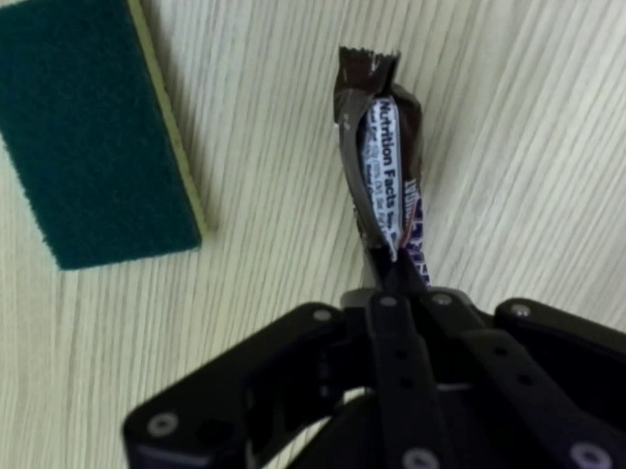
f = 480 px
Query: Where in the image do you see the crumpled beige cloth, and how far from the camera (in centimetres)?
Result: not in this picture
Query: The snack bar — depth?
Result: 15.0 centimeters
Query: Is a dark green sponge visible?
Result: yes
